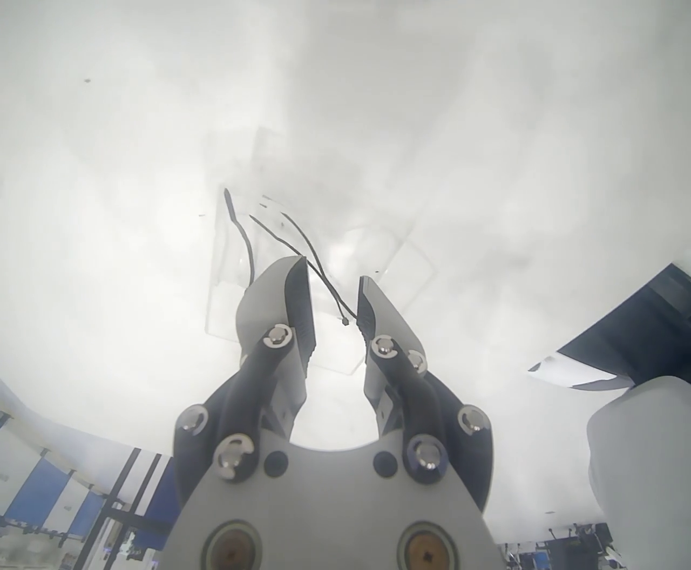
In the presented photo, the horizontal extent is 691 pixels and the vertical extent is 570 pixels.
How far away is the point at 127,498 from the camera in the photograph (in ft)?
12.549

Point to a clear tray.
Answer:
(227, 303)

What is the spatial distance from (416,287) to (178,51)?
0.555 feet

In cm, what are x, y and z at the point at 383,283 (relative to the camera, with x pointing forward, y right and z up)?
(16.8, 3.1, 0.1)

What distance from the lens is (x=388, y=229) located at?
144 millimetres

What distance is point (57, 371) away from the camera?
0.291 meters

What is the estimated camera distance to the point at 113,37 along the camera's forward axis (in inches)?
3.81

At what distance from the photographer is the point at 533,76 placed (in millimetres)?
96

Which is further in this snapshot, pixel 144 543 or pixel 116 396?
pixel 144 543

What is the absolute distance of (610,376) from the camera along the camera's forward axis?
0.672 m

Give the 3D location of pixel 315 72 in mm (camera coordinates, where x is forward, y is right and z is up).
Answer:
(103, -8, 87)

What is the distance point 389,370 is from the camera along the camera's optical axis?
3.10 inches

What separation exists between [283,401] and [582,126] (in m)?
0.167

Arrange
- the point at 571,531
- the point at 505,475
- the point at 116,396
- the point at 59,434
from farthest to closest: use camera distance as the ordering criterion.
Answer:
the point at 571,531 > the point at 59,434 > the point at 505,475 > the point at 116,396

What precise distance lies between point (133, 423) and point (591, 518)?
17.057 feet

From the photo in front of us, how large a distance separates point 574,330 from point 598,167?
0.123m

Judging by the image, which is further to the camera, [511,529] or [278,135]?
[511,529]

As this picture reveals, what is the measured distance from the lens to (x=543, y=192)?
0.124 meters
